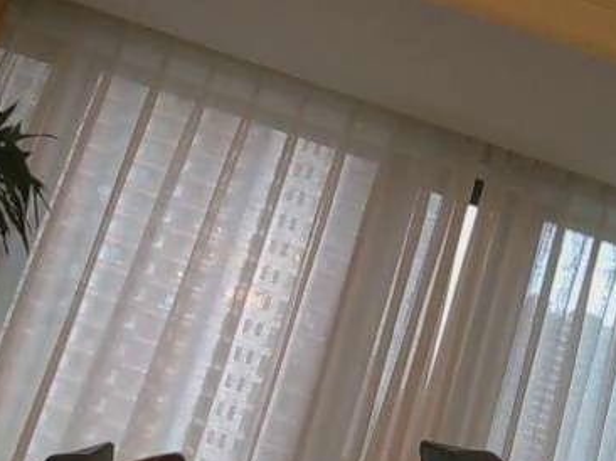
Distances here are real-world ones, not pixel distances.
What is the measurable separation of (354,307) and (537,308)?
2.409 feet

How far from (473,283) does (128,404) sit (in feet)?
4.58

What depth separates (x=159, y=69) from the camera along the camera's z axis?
263.3 cm

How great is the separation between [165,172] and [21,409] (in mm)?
1030

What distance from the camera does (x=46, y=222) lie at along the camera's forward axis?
241.4 centimetres

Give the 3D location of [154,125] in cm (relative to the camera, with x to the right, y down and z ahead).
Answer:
(-59.9, -40.5, 257.2)

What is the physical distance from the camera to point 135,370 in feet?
7.62

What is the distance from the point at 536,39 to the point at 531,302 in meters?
1.15

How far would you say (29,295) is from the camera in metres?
2.33

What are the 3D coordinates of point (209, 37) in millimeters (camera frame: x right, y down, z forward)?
(-356, -681, 2415)

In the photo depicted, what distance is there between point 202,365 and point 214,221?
54.9cm

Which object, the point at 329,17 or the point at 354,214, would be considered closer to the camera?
the point at 329,17

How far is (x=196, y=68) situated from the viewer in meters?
2.66

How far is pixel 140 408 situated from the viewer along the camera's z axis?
229.2cm

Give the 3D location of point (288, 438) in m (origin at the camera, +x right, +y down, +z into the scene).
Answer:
(-0.070, 0.756, 2.354)

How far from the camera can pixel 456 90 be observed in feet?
7.38

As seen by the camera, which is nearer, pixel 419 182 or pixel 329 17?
pixel 329 17

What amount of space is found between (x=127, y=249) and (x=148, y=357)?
41.3 cm

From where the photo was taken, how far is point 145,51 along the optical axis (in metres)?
2.64

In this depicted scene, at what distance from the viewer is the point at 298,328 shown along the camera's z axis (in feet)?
8.09
